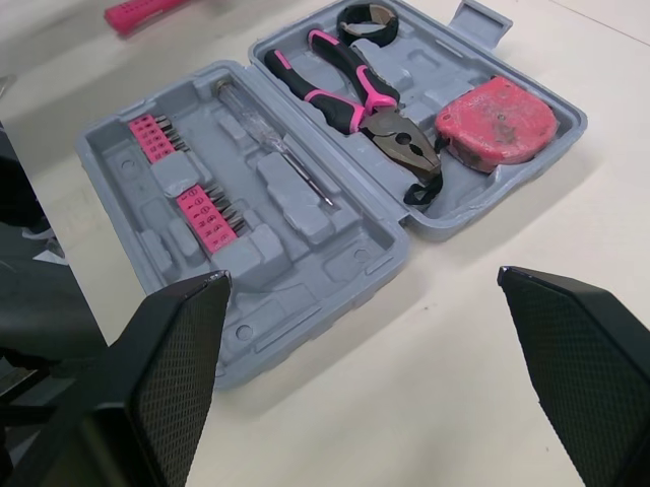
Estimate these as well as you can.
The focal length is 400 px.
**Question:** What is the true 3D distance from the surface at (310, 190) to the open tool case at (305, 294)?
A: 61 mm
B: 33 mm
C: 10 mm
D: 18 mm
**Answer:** A

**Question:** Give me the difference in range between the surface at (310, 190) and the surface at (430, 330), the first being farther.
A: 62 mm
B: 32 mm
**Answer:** B

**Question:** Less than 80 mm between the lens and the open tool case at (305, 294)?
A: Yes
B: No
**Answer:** B

